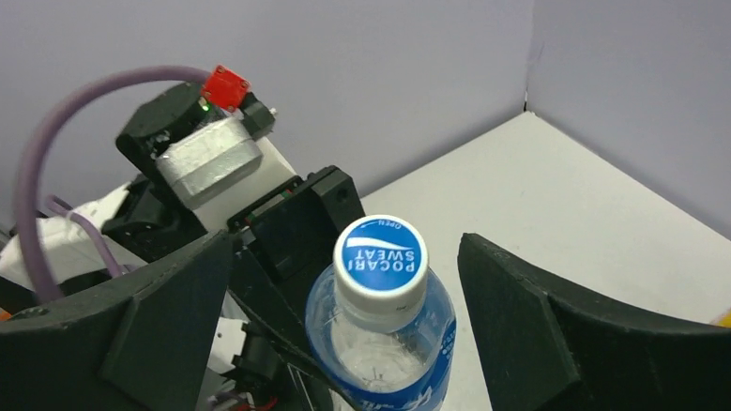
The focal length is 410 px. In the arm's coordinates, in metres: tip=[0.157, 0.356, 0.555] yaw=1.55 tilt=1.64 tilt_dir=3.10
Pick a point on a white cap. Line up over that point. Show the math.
White cap: at (380, 260)
Spot straight below the gripper: below the image
Error right in the image ≈ 0.014 m
Error up in the image ≈ -0.021 m (measured in the arm's xy plane; from this camera angle, the point appears above the landing spot)
Image right, in the arm's axes = (cos(yaw), sin(yaw)) = (cos(1.55), sin(1.55)) = (0.021, 1.000)
Image up, in the arm's axes = (-sin(yaw), cos(yaw)) = (-1.000, 0.021)
Move = error right · image right + error up · image up = 0.014 · (0.021, 1.000) + (-0.021) · (-1.000, 0.021) = (0.021, 0.014) m
Goal = tip + move = (0.157, 0.356) + (0.021, 0.014) = (0.178, 0.370) m
Length of the move = √(0.021² + 0.014²) = 0.025 m
Lined up before the move (within 0.02 m)? 0.025 ≥ 0.02, so no
